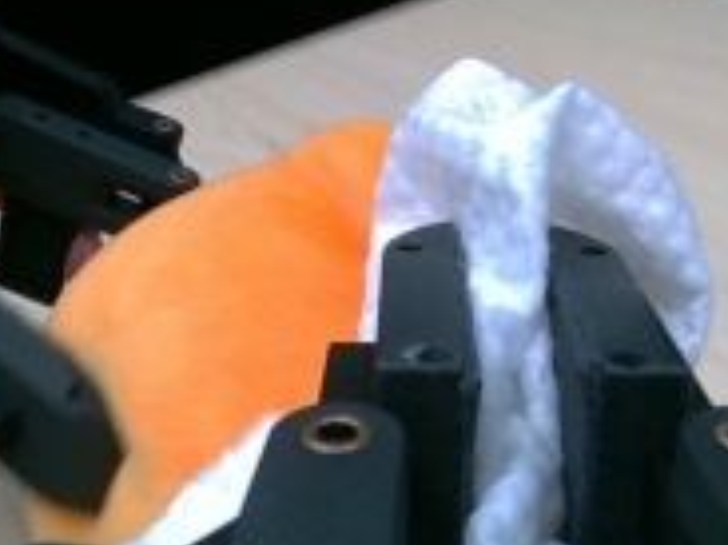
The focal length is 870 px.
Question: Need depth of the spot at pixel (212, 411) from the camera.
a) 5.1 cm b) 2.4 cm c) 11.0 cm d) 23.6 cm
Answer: c)

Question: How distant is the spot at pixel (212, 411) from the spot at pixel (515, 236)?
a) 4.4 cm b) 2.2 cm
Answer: a)

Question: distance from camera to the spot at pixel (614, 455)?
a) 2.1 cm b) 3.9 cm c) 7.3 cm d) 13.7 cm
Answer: c)

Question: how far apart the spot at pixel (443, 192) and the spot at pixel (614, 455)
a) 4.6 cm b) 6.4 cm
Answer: a)

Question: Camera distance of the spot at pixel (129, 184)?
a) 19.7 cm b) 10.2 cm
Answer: a)

